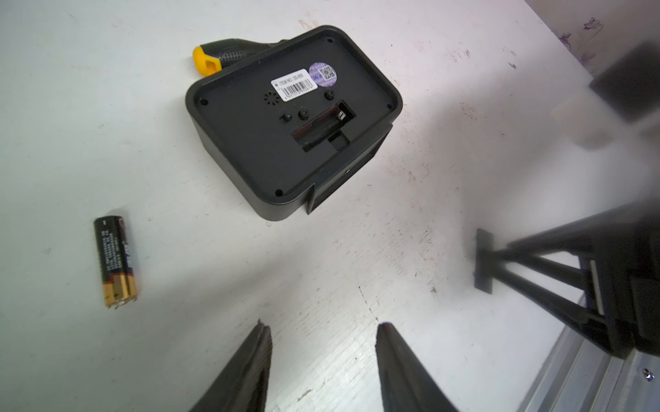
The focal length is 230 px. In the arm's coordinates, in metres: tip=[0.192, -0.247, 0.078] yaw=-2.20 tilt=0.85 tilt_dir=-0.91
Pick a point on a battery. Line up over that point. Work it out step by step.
Battery: pixel (116, 260)
Where the gripper would land: (296, 316)
Offset right in the image ≈ -0.108 m
Offset up in the image ≈ 0.033 m
Image right, in the arm's axes = (cos(yaw), sin(yaw)) = (cos(-2.20), sin(-2.20)) = (-0.589, -0.808)
Image up, in the arm's axes = (-sin(yaw), cos(yaw)) = (0.808, -0.589)
Move = offset right * image right + offset up * image up = -0.108 * (-0.589, -0.808) + 0.033 * (0.808, -0.589) = (0.090, 0.068) m
Goal = tip + move = (0.192, -0.247) + (0.090, 0.068) = (0.282, -0.179) m
Length of the move = sqrt(0.090^2 + 0.068^2) = 0.113 m
Already lined up (within 0.02 m)? 0.113 >= 0.02, so no
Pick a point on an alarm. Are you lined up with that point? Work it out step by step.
Alarm: pixel (293, 121)
Where the gripper would land: (296, 316)
Offset right in the image ≈ -0.012 m
Offset up in the image ≈ 0.124 m
Image right, in the arm's axes = (cos(yaw), sin(yaw)) = (cos(-2.20), sin(-2.20)) = (-0.589, -0.808)
Image up, in the arm's axes = (-sin(yaw), cos(yaw)) = (0.808, -0.589)
Move = offset right * image right + offset up * image up = -0.012 * (-0.589, -0.808) + 0.124 * (0.808, -0.589) = (0.107, -0.063) m
Goal = tip + move = (0.192, -0.247) + (0.107, -0.063) = (0.299, -0.310) m
Length of the move = sqrt(0.107^2 + (-0.063)^2) = 0.124 m
Lined up (within 0.02 m)? 0.124 >= 0.02, so no
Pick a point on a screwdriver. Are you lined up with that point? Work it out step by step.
Screwdriver: pixel (218, 56)
Where the gripper would land: (296, 316)
Offset right in the image ≈ -0.071 m
Offset up in the image ≈ 0.178 m
Image right, in the arm's axes = (cos(yaw), sin(yaw)) = (cos(-2.20), sin(-2.20)) = (-0.589, -0.808)
Image up, in the arm's axes = (-sin(yaw), cos(yaw)) = (0.808, -0.589)
Move = offset right * image right + offset up * image up = -0.071 * (-0.589, -0.808) + 0.178 * (0.808, -0.589) = (0.186, -0.047) m
Goal = tip + move = (0.192, -0.247) + (0.186, -0.047) = (0.378, -0.294) m
Length of the move = sqrt(0.186^2 + (-0.047)^2) = 0.192 m
Lined up (within 0.02 m)? 0.192 >= 0.02, so no
